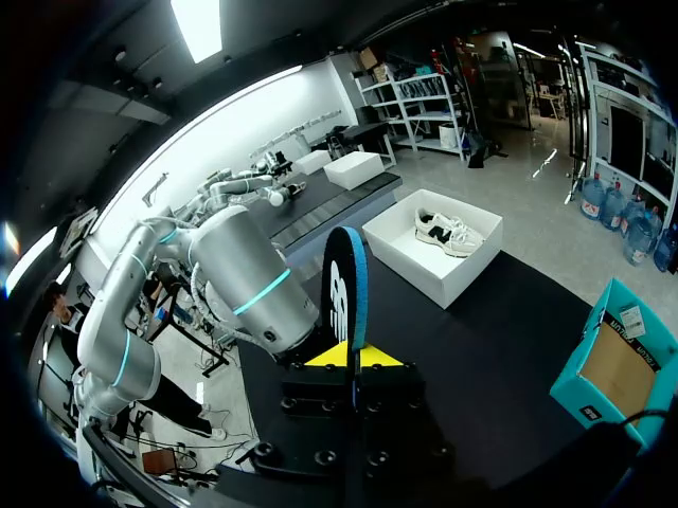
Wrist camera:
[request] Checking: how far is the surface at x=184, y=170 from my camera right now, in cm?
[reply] 312.3 cm
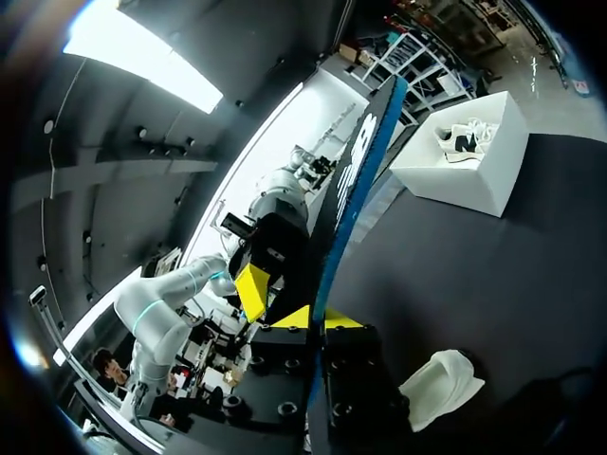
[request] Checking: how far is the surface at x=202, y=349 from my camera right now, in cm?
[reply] 355.5 cm
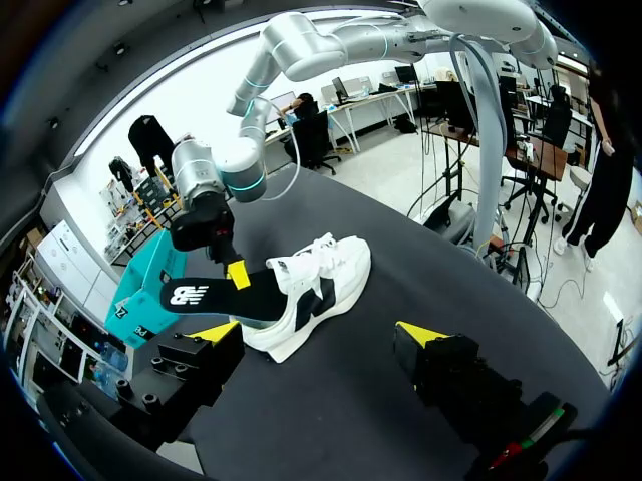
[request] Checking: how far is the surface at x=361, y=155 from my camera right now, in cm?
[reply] 281.4 cm
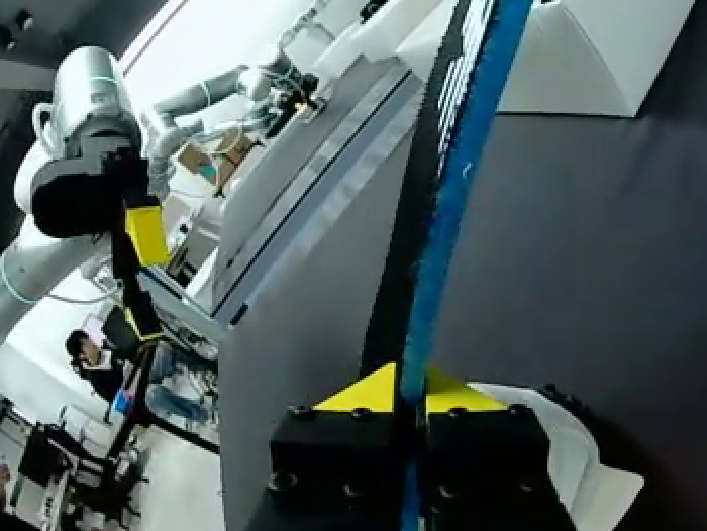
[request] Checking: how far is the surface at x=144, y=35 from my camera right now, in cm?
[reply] 363.5 cm
